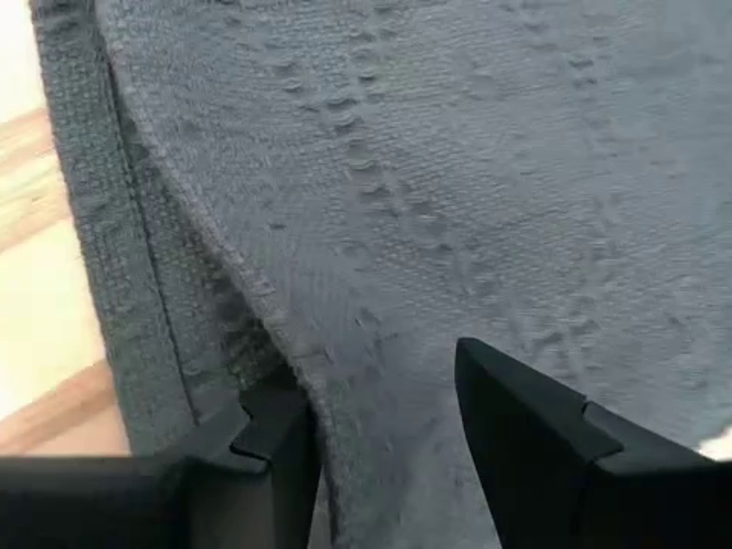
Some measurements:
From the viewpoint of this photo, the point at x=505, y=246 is 0.127 metres away.
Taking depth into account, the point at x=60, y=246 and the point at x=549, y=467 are 0.110 metres apart.
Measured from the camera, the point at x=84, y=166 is 0.109 metres away.
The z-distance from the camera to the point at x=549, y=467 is 0.068 metres.
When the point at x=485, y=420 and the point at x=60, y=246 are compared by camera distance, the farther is the point at x=60, y=246.
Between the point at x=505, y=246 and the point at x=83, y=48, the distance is 0.112 metres.
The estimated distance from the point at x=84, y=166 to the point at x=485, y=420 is 0.101 metres.
